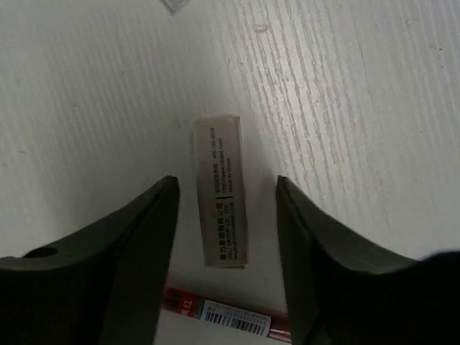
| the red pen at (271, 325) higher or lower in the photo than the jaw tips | Lower. |
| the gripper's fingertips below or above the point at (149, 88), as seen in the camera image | Below. |
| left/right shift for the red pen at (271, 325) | Right: 0.02 m. |
